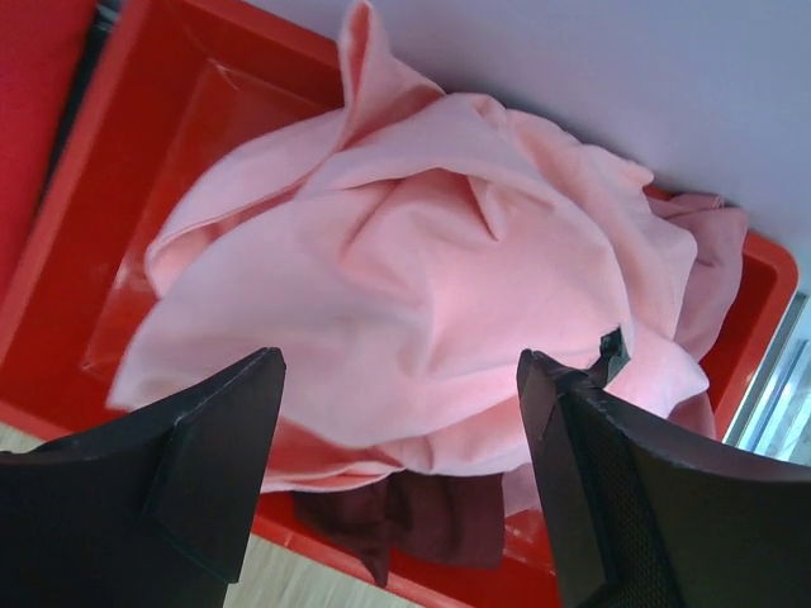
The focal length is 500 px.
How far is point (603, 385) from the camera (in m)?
0.224
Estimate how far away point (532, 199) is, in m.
0.179
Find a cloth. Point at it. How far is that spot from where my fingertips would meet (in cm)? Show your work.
Where the fingertips would meet: pixel (398, 363), depth: about 14.9 cm
Cloth: pixel (415, 234), depth: about 18.5 cm
Forward = object depth - fingertip depth = 18.5 - 14.9 = 3.6 cm
Right of the fingertips: about 0.6 cm
Down from the fingertips: about -4.3 cm
Straight-line distance = sqrt(forward^2 + right^2 + down^2) = sqrt(3.6^2 + 0.6^2 + (-4.3)^2) = 5.6 cm
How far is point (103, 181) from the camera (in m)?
0.309
